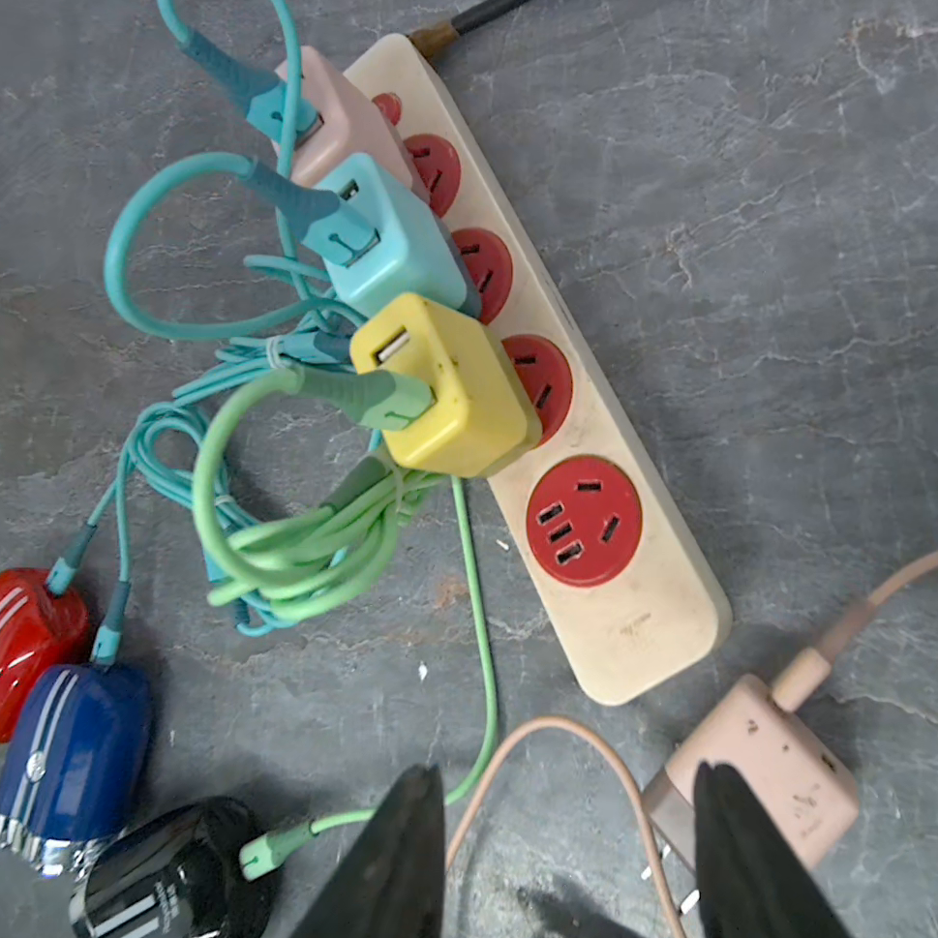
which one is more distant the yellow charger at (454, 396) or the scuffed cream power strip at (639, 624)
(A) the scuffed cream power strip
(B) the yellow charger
A
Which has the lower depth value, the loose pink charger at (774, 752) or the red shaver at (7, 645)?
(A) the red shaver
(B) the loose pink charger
B
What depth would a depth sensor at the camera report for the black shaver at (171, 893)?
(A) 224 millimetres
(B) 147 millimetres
A
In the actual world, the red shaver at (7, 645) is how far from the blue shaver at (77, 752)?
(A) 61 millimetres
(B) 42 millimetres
A
